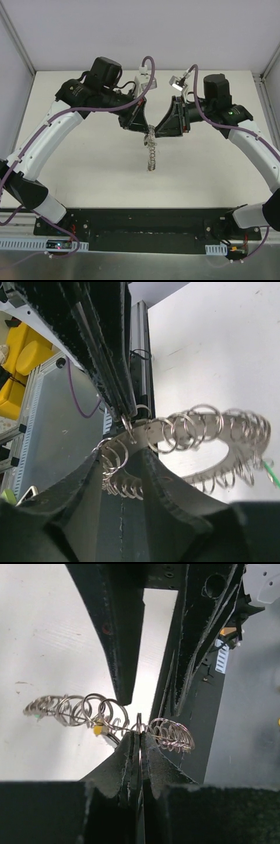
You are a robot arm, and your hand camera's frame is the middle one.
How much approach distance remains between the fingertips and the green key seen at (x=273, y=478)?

about 3.3 in

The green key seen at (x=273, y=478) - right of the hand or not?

yes

